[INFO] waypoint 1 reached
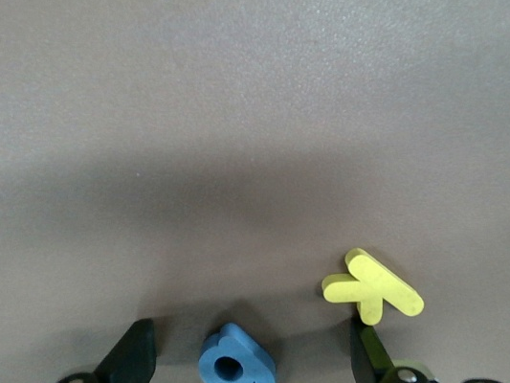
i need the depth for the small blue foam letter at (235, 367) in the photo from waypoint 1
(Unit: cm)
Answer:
The depth of the small blue foam letter at (235, 367) in the photo from waypoint 1 is 14.5cm.
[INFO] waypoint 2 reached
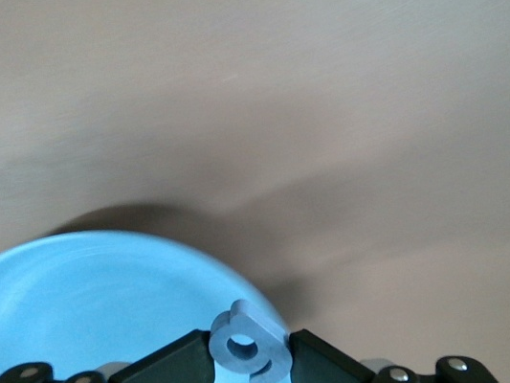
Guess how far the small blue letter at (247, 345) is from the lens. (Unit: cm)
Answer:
From the lens, the small blue letter at (247, 345) is about 13.7cm away.
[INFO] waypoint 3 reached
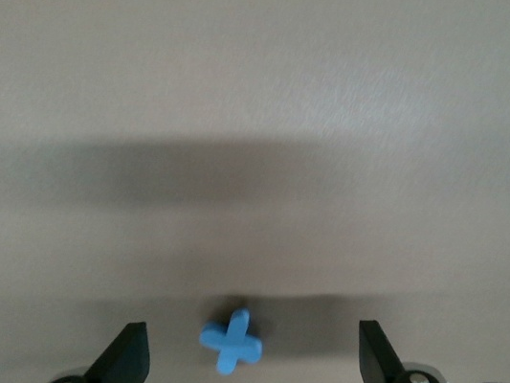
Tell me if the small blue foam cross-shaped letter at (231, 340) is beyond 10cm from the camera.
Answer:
Yes.
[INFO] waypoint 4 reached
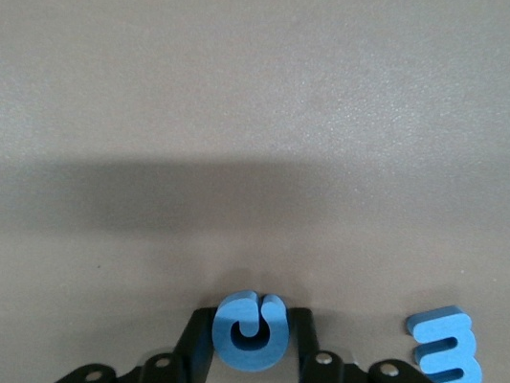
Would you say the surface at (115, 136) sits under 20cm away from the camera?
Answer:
Yes.
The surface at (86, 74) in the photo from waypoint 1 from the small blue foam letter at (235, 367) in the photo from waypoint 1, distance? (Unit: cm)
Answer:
Between the surface at (86, 74) in the photo from waypoint 1 and the small blue foam letter at (235, 367) in the photo from waypoint 1, the distance is 12.0cm.
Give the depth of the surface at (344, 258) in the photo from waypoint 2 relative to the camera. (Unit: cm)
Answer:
From the lens, the surface at (344, 258) in the photo from waypoint 2 is about 20.7cm away.
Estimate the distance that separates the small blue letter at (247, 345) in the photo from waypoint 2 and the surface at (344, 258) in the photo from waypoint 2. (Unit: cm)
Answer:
Measured point to point, the small blue letter at (247, 345) in the photo from waypoint 2 and the surface at (344, 258) in the photo from waypoint 2 are 9.0cm apart.
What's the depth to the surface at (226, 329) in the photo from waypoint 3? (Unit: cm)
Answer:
The camera is separated from the surface at (226, 329) in the photo from waypoint 3 by 17.4cm.
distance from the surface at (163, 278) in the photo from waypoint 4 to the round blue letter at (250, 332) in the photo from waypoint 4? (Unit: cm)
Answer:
The actual distance between the surface at (163, 278) in the photo from waypoint 4 and the round blue letter at (250, 332) in the photo from waypoint 4 is close to 4.2cm.
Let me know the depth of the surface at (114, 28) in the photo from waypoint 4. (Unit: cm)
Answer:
In camera coordinates, the surface at (114, 28) in the photo from waypoint 4 has a depth of 14.5cm.
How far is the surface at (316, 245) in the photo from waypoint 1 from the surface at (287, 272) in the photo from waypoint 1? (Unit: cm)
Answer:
The distance separating the surface at (316, 245) in the photo from waypoint 1 and the surface at (287, 272) in the photo from waypoint 1 is roughly 1.5cm.
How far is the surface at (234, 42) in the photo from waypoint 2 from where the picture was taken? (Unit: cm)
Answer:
The range from the camera to the surface at (234, 42) in the photo from waypoint 2 is 17.6cm.
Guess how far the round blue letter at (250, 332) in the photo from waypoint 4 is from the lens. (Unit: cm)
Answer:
The camera sees the round blue letter at (250, 332) in the photo from waypoint 4 at a depth of 14.5cm.
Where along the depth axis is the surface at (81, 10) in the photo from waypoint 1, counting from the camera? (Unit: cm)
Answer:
The distance from the camera to the surface at (81, 10) in the photo from waypoint 1 is 12.3cm.
